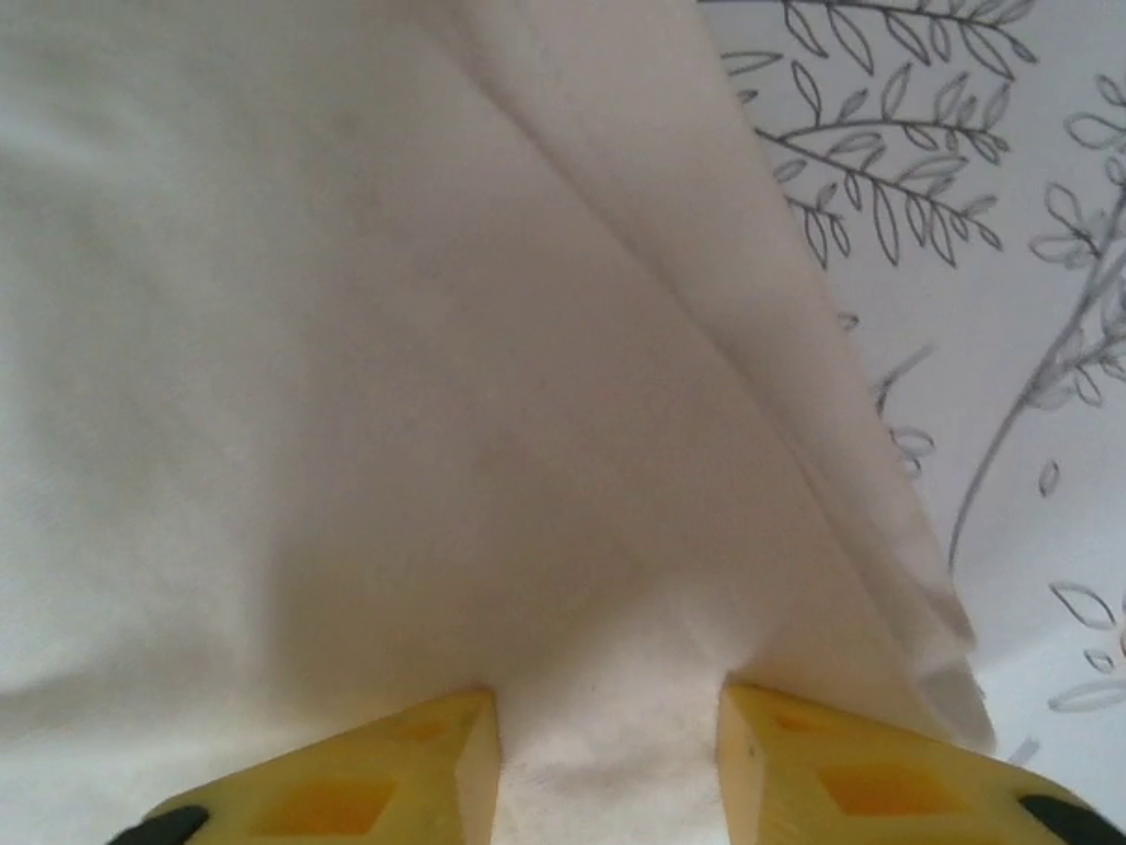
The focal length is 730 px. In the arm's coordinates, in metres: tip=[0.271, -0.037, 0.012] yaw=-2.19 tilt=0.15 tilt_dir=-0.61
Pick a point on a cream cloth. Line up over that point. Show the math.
Cream cloth: at (428, 372)
Where the gripper would land: (609, 711)
Error right in the picture ≈ -0.019 m
Error up in the picture ≈ 0.046 m
Picture right, in the arm's axes = (cos(yaw), sin(yaw)) = (cos(-2.19), sin(-2.19)) = (-0.580, -0.814)
Picture up, in the arm's axes = (-sin(yaw), cos(yaw)) = (0.814, -0.580)
Move = error right × picture right + error up × picture up = -0.019 × (-0.580, -0.814) + 0.046 × (0.814, -0.580) = (0.048, -0.011) m
Goal = tip + move = (0.271, -0.037) + (0.048, -0.011) = (0.319, -0.048) m
Length of the move = √(0.048² + (-0.011)²) = 0.049 m
Lined up to begin with (within 0.02 m)? 0.049 ≥ 0.02, so no
